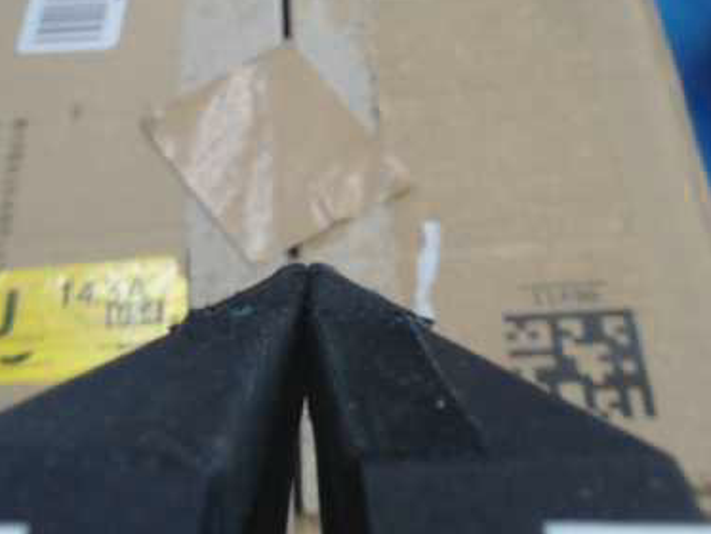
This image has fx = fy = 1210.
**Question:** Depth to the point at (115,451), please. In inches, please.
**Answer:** approx. 2.9 in

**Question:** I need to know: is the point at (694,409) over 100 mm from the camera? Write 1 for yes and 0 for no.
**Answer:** 1

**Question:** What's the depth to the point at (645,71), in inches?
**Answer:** approx. 11.7 in

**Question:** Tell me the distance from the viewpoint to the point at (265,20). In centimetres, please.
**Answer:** approx. 31.7 cm

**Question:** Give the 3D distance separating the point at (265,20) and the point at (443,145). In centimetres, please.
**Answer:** approx. 6.5 cm

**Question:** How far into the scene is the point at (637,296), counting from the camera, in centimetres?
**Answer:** approx. 25.2 cm

